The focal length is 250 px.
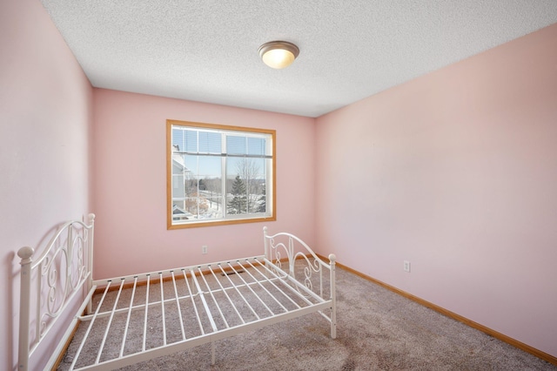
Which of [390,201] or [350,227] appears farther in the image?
[350,227]

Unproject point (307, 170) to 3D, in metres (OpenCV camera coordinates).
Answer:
(0.50, -0.26, 4.18)

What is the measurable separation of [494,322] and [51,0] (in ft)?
12.9

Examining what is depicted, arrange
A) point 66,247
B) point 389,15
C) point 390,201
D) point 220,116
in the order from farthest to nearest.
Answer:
point 220,116 → point 390,201 → point 66,247 → point 389,15

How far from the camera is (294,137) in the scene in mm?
4047

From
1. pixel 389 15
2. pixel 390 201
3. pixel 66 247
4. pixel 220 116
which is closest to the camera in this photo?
pixel 389 15

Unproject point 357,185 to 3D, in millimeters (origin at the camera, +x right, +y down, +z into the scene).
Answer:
(1093, 6, 3400)

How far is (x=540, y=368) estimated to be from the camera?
1690 mm

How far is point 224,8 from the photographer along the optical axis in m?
1.56

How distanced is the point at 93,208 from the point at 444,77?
3.95 m

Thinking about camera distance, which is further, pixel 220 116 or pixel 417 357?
pixel 220 116

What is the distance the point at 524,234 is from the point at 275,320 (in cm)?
201

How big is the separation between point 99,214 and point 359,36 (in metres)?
3.25

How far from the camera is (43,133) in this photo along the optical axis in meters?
1.56

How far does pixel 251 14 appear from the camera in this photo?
162 centimetres

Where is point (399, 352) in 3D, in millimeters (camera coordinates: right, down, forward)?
(912, 1261, 1854)

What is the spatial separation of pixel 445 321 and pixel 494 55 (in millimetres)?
2348

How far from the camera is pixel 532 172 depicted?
6.03 ft

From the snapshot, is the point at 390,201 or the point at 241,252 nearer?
the point at 390,201

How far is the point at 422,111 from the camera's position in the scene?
8.45 ft

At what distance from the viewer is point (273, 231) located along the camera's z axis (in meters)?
3.88

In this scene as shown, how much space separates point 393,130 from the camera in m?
2.88

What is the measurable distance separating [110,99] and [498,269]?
167 inches
